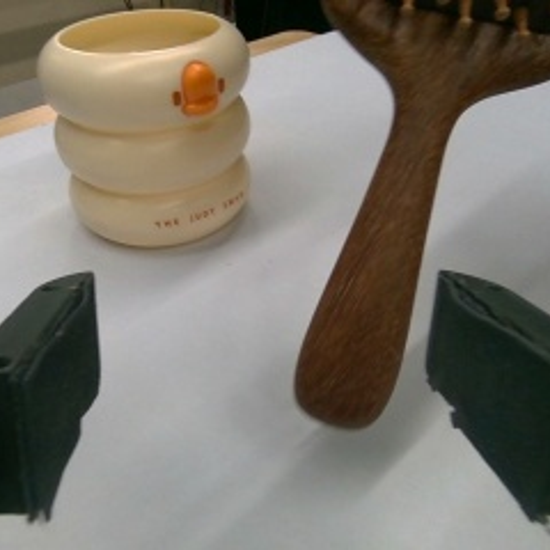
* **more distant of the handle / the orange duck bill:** the orange duck bill
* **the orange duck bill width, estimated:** 1.7 centimeters
